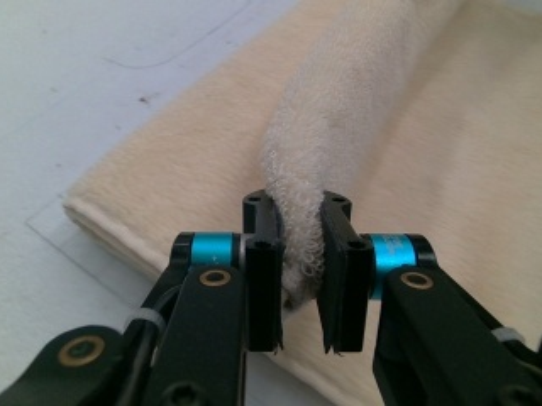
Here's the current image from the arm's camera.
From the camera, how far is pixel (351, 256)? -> 7.9 cm
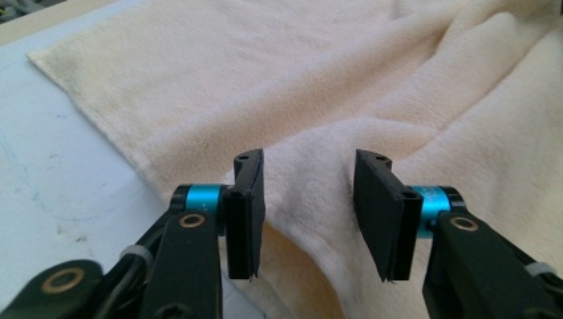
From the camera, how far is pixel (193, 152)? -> 15.7 cm
